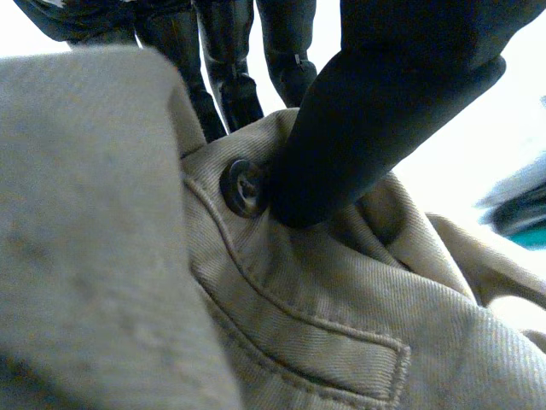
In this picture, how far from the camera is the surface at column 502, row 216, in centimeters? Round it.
Somewhere near 62 centimeters.
